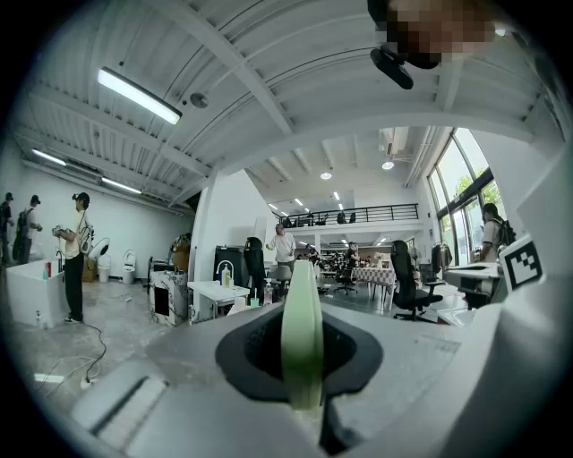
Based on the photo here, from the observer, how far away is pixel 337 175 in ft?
22.96

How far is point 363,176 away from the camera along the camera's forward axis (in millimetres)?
6353

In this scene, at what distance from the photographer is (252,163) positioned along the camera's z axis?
1947mm

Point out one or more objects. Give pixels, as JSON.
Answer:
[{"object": "soap dish", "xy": [301, 326]}]

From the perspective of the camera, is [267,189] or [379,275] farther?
[267,189]

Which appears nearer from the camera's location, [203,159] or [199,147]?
[199,147]

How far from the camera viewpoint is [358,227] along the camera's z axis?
6.22 meters

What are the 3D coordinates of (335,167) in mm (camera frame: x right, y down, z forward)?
(2451, -3573, 6814)

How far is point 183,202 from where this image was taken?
3518 millimetres

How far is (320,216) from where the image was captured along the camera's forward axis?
7.87 m

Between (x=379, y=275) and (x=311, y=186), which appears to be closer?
(x=379, y=275)

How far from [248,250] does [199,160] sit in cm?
206.9

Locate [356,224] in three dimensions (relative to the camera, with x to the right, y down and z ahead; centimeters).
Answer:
(325.3, -36.9, 626.1)

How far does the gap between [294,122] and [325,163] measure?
6.00 m

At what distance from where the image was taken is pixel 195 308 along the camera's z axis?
167.5 centimetres

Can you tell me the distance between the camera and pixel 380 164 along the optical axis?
569.6cm

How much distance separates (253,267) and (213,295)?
24.44 inches

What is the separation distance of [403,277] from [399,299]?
27.1 centimetres
